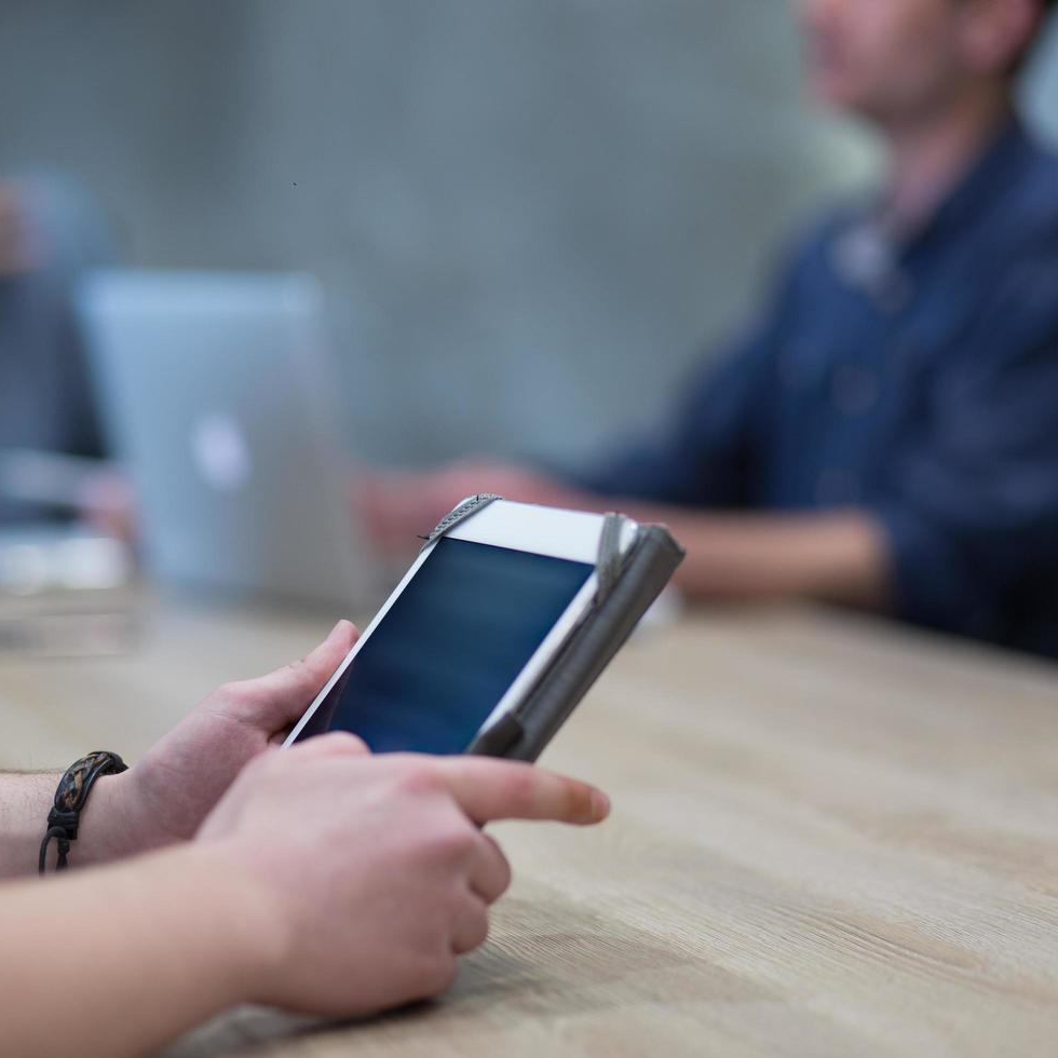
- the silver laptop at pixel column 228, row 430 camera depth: 183 cm
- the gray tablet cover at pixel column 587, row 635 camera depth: 92 cm
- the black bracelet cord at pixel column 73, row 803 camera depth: 102 cm
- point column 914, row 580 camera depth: 195 cm
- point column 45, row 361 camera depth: 257 cm
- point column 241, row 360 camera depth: 178 cm
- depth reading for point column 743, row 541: 193 cm
